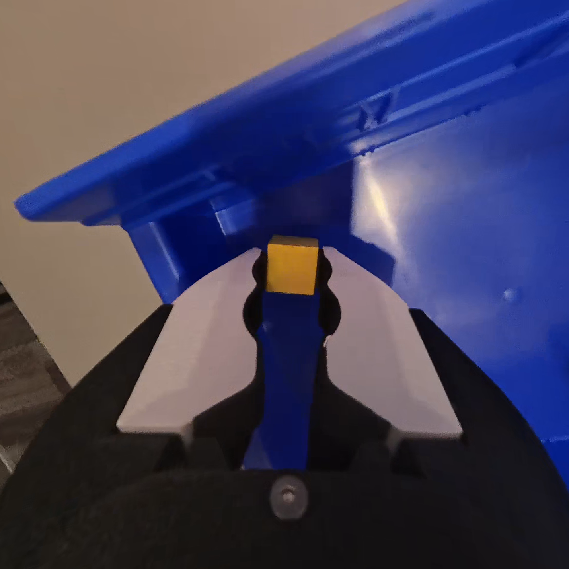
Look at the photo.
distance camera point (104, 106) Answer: 16.5 cm
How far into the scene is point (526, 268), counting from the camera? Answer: 15.3 cm
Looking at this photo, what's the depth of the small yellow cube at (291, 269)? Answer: 12.8 cm
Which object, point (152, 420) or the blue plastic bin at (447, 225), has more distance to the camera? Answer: the blue plastic bin at (447, 225)
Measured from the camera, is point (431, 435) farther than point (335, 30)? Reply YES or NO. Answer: NO
